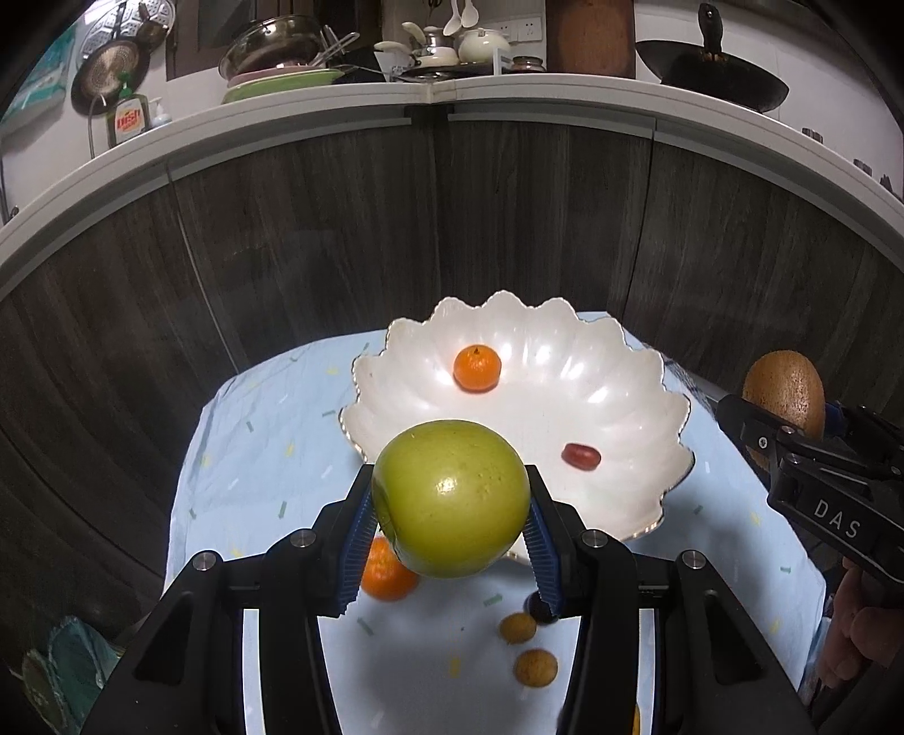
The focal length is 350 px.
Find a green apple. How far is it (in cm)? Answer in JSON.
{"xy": [452, 498], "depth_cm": 7.9}
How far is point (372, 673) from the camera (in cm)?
16.3
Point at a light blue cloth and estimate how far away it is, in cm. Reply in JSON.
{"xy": [243, 452], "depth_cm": 29.5}
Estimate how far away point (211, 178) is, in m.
0.298
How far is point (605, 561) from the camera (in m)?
0.063
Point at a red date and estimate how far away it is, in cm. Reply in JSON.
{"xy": [580, 455], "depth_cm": 26.5}
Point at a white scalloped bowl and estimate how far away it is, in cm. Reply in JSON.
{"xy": [632, 412], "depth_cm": 29.0}
